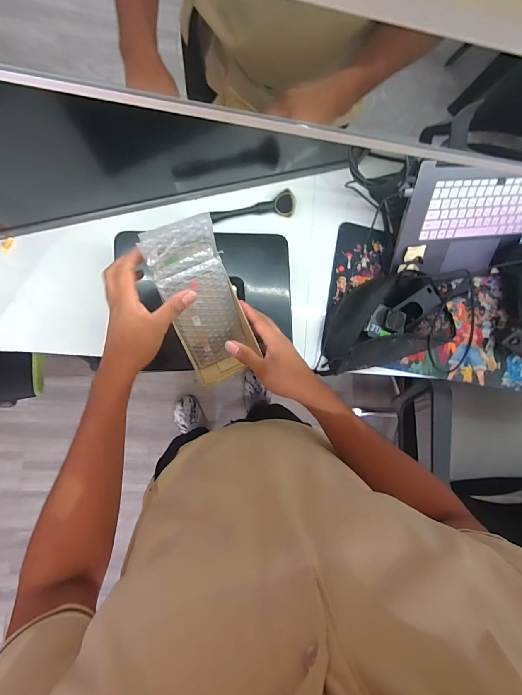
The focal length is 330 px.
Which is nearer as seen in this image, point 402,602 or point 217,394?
point 402,602

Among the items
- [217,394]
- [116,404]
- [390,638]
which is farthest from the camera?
[217,394]

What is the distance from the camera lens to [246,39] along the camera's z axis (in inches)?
18.52

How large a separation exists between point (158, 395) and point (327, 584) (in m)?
1.248

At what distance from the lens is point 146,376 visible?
4.459ft

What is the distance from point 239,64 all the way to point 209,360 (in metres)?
0.513

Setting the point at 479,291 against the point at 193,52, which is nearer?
the point at 193,52

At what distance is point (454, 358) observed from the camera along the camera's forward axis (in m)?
0.736

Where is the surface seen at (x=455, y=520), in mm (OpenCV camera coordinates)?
(233, 208, 391)

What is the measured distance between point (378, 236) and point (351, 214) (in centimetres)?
7.8

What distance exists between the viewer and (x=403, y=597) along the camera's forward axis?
19.7cm

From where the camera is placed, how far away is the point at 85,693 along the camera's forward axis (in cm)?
18.5

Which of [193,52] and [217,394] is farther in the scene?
[217,394]

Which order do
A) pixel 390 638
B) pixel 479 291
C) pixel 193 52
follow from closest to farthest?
1. pixel 390 638
2. pixel 193 52
3. pixel 479 291

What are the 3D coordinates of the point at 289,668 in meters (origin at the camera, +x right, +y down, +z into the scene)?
(0.015, 0.168, 0.171)

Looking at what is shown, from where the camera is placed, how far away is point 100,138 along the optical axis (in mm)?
615

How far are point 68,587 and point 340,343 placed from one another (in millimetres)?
551

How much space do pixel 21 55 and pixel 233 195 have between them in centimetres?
161.1

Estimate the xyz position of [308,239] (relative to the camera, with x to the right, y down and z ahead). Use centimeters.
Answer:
(10.2, -23.3, 70.6)

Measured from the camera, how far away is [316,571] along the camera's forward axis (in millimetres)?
209

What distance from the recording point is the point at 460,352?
740 mm

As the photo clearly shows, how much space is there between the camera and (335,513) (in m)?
0.259

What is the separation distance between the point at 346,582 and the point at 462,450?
3.586 ft
